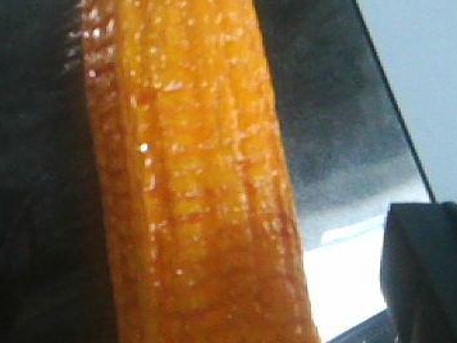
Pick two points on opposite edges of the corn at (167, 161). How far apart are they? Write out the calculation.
Physical span ~ 3.9 cm
Opposite edges: (98, 171), (281, 147)
Apparent span = sqrt((281 - 98)**2 + (171 - 147)**2) = 185 px
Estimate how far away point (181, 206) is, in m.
0.121
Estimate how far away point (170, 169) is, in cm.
12.2
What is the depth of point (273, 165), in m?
0.132
